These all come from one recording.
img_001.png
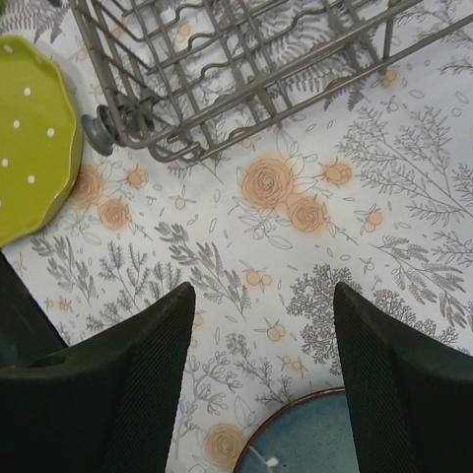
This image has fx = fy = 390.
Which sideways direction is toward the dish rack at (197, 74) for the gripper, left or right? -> left
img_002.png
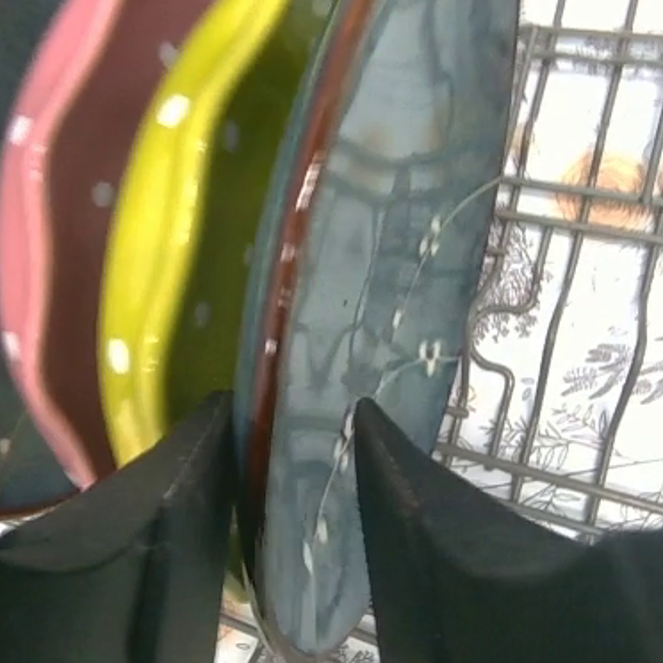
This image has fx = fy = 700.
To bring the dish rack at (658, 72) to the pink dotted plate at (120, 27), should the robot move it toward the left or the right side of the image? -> left
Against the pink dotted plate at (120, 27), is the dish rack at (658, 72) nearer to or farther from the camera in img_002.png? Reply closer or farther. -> farther
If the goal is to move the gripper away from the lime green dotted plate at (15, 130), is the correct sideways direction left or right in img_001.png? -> right
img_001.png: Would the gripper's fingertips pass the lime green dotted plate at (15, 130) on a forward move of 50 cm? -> yes
